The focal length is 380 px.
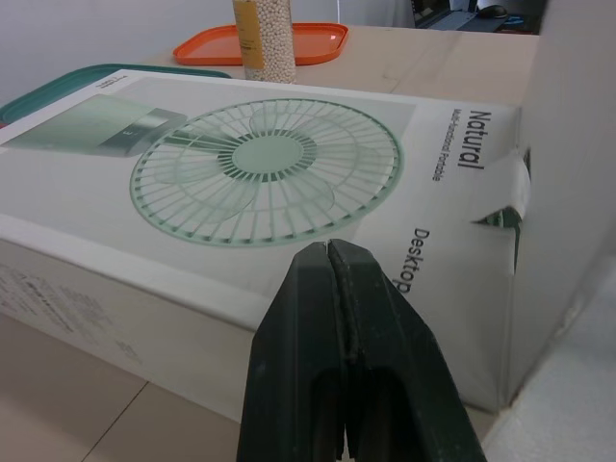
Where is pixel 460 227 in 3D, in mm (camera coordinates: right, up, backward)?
(49, 2, -121)

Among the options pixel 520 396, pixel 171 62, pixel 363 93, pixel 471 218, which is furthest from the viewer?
pixel 171 62

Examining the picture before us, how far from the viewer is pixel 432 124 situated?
17.0cm

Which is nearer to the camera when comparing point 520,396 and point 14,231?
point 520,396

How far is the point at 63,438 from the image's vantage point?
17.2cm

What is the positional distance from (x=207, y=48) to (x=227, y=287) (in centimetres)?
57.7

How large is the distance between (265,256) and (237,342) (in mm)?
26

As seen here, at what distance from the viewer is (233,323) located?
99 mm

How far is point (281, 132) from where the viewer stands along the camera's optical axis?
0.169 metres

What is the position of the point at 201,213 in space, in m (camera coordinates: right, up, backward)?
(-0.037, 0.007, -0.132)

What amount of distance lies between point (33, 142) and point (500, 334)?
0.209m

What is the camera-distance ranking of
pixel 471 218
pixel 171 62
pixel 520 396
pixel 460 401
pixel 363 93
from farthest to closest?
pixel 171 62, pixel 363 93, pixel 471 218, pixel 520 396, pixel 460 401

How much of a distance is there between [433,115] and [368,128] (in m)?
0.034

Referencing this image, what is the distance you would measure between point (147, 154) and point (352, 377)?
0.140m

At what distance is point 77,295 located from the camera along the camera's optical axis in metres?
0.136

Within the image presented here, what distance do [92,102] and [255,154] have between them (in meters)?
0.117

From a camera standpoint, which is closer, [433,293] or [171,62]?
[433,293]

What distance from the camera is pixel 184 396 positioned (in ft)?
0.570

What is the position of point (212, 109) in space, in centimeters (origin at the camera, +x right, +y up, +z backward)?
(-4.8, 6.2, -19.0)

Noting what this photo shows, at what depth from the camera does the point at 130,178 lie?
0.496 ft

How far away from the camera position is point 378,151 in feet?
0.511

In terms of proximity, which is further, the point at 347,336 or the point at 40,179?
the point at 40,179

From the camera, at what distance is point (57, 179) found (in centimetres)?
15.4
